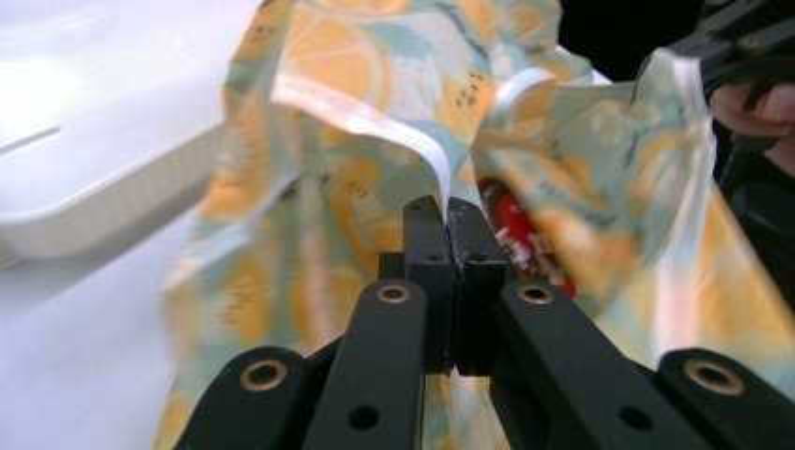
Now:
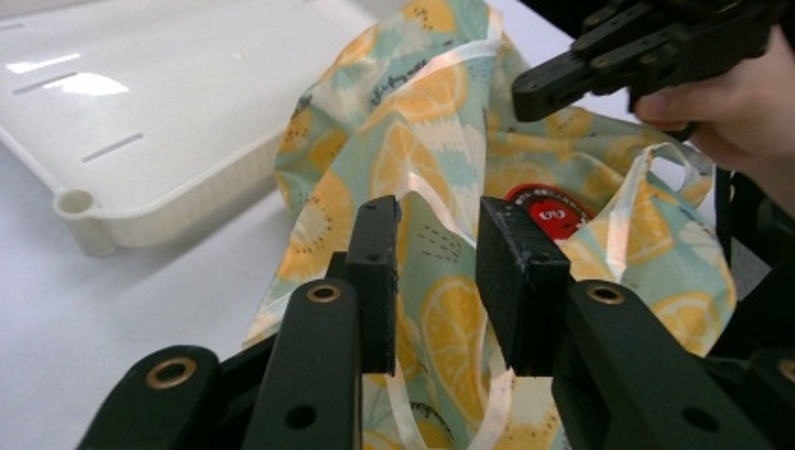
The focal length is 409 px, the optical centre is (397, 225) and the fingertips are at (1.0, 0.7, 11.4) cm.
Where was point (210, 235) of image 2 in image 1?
[138, 242]
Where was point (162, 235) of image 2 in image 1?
[76, 242]
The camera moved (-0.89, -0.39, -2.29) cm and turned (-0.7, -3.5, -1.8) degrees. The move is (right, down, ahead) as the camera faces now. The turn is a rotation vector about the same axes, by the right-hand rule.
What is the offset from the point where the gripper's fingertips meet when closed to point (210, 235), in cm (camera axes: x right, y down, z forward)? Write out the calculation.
In image 1: (138, 242)
Lens distortion: small
With the camera's turn undone = (138, 242) rotated by (0.7, 3.5, 1.8) degrees = (172, 229)
Disparity in x = 172 - 210 = -38 px
Pixels from centre = 172 - 397 = -225 px
Depth = (focal length * move right - pixels from centre * move ahead) / disparity = (409 * (-0.89) - (-225) * (-2.29)) / (-38) = (-364.01 - 515.25) / (-38) = -879.26 / (-38) = 23.1 cm
Right of the camera = (x - centre x) * depth / focal length = (210 - 397) * 23.1 / 409 = -10.6 cm
Down from the camera = (y - centre y) * depth / focal length = (235 - 225) * 23.1 / 409 = 0.6 cm
From the fingertips = (right, down, depth) - fingertips = (-10.6, 0.6, 23.1) - (1.0, 0.7, 11.4) = (-11.6, -0.1, 11.7) cm
Between the fingers? no
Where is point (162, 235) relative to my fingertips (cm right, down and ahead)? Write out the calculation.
In image 1: (76, 242)
Lens distortion: small
With the camera's turn undone = (76, 242) rotated by (0.7, 3.5, 1.8) degrees = (114, 227)
Disparity in x = 114 - 162 = -48 px
Pixels from centre = 114 - 397 = -283 px
Depth = (focal length * move right - pixels from centre * move ahead) / disparity = (409 * (-0.89) - (-283) * (-2.29)) / (-48) = (-364.01 - 648.07) / (-48) = -1012.08 / (-48) = 21.1 cm
Right of the camera = (x - centre x) * depth / focal length = (162 - 397) * 21.1 / 409 = -12.1 cm
Down from the camera = (y - centre y) * depth / focal length = (235 - 225) * 21.1 / 409 = 0.5 cm
From the fingertips = (right, down, depth) - fingertips = (-12.1, 0.5, 21.1) - (1.0, 0.7, 11.4) = (-13.1, -0.2, 9.7) cm
Between the fingers? no
